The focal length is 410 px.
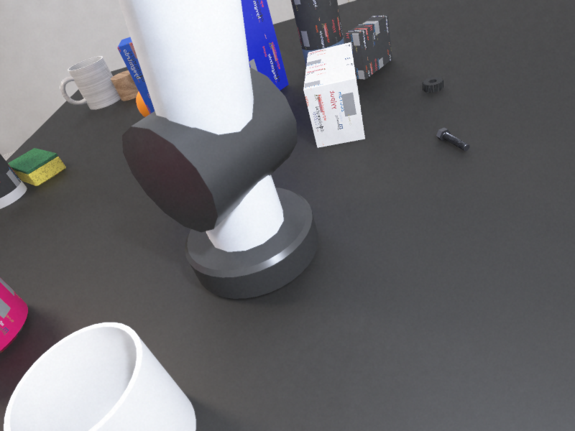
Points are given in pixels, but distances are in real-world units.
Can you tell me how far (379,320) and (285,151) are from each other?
15.0 centimetres

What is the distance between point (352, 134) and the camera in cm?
50.5

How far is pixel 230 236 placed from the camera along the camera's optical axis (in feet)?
1.108

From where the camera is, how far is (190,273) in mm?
395

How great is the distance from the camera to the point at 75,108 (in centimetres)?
95.6

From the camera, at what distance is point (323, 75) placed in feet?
1.608

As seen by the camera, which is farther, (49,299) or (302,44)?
(302,44)

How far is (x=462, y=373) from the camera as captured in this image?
0.838ft

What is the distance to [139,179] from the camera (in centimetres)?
32.3

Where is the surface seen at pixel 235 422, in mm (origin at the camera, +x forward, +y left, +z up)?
(268, 34, -136)

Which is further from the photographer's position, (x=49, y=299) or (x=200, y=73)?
(x=49, y=299)

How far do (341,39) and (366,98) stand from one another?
0.176 m

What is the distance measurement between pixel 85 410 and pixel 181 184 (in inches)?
6.53

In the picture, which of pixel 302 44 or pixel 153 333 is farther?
pixel 302 44

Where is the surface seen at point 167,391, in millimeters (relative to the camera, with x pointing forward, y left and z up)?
(247, 72, -107)

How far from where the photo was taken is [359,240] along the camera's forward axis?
37.1 cm

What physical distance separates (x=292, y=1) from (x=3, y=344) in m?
0.624
